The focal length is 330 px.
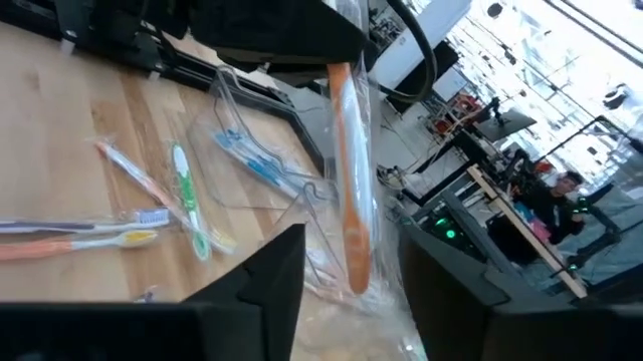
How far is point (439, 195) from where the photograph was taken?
10.558 feet

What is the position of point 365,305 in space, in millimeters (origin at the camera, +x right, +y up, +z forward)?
(63, -177, 467)

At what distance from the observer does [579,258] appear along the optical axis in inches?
116.89

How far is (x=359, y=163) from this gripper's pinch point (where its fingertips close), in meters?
0.038

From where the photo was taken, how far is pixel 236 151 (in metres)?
0.490

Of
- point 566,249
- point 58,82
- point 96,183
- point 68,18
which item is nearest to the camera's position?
point 96,183

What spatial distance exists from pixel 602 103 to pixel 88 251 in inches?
201.62

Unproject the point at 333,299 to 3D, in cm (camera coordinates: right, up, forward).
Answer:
(1.6, -15.5, 43.0)

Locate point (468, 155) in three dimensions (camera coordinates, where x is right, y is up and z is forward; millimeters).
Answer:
(1516, 271, 3345)

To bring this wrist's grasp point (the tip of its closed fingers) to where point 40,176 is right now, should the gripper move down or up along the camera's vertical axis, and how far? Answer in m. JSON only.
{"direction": "up", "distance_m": 0.023}

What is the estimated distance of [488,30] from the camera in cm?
457.4

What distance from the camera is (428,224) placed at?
3.048 meters

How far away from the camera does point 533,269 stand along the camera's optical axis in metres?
2.838

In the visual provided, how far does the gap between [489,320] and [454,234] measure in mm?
3006

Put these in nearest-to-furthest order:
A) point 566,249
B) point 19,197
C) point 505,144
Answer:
point 19,197, point 566,249, point 505,144

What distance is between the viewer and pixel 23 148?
285 mm

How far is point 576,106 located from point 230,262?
496.6 cm

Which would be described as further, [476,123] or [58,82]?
[476,123]

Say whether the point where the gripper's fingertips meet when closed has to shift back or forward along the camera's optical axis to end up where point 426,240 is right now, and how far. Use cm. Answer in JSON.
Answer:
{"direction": "back", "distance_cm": 1.8}

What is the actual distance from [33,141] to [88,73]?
148 mm

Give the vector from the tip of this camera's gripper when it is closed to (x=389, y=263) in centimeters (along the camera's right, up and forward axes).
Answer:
(11.4, -13.0, 48.8)

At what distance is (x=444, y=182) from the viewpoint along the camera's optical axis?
3384 mm

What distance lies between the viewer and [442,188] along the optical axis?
133.37 inches

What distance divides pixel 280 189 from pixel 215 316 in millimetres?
478

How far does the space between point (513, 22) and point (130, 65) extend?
17.265 ft

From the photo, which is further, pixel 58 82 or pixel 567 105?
pixel 567 105

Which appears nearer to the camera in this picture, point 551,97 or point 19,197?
point 19,197
